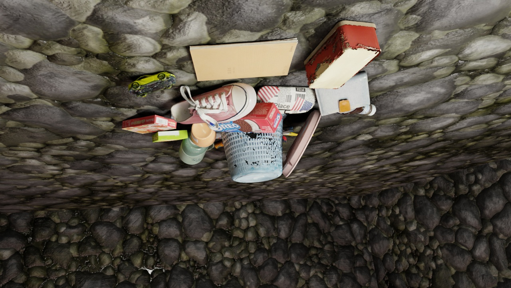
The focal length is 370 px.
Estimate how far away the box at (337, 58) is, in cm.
75.1
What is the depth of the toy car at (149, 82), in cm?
80.9
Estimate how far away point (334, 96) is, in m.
0.917
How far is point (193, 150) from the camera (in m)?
1.137
